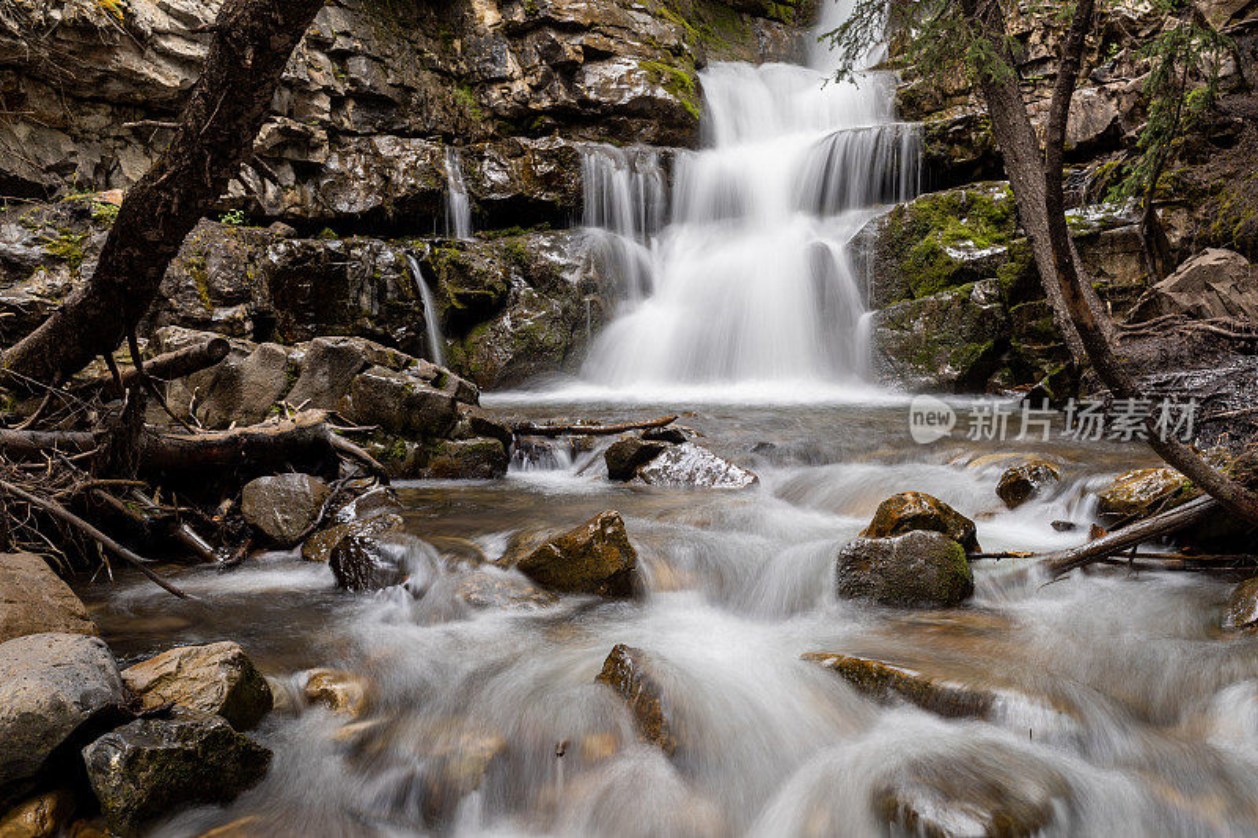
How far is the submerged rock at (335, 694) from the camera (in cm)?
306.2
